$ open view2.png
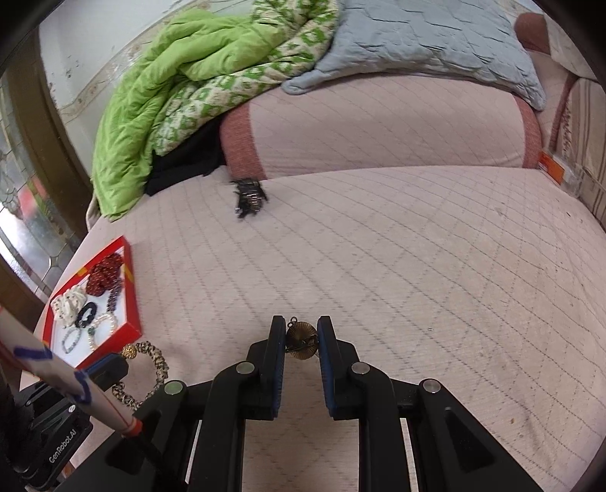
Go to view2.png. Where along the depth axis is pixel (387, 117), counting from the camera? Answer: Around 380 millimetres.
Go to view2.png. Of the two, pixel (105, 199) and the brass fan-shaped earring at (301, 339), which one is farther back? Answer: My answer is pixel (105, 199).
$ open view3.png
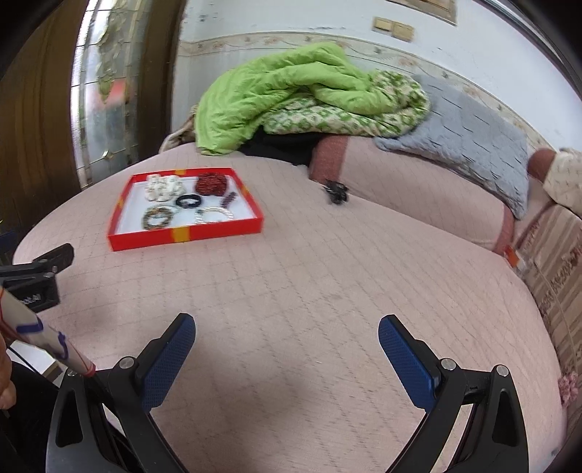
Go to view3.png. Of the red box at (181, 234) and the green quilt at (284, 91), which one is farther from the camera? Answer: the green quilt
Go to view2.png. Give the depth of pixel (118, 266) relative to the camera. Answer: Estimated at 328 millimetres.
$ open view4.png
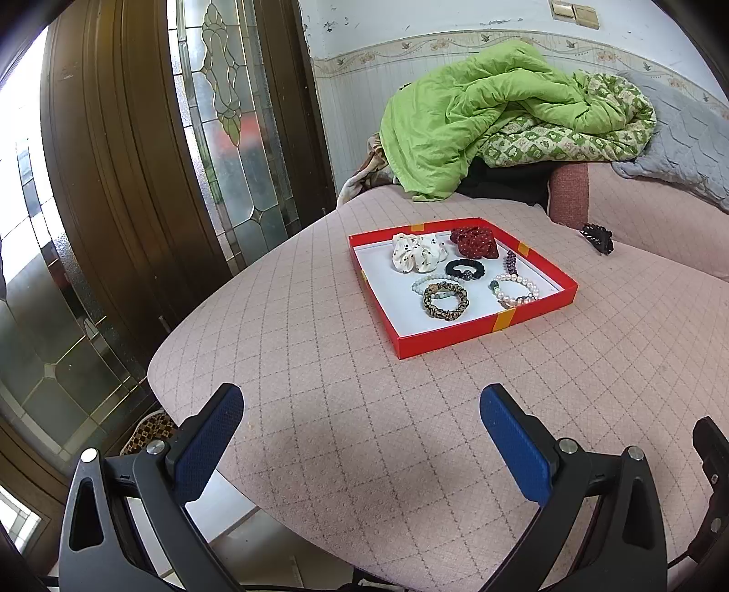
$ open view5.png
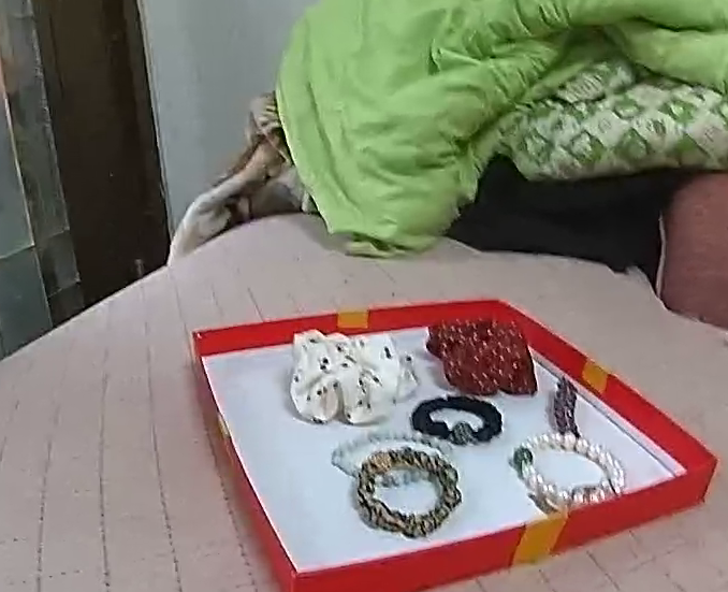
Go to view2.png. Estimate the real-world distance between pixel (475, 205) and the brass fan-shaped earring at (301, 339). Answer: It comes to 333 millimetres.
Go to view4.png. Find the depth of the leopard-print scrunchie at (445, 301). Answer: I'd say 334 millimetres.
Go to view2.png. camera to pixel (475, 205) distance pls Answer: Maybe 283 millimetres.
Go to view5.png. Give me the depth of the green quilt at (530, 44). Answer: Somewhere near 743 millimetres.
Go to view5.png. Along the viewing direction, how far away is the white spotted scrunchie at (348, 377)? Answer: Looks like 391 millimetres.
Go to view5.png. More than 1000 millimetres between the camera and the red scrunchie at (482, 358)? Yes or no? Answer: no
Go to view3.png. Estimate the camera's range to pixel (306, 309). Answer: 272 millimetres or so.
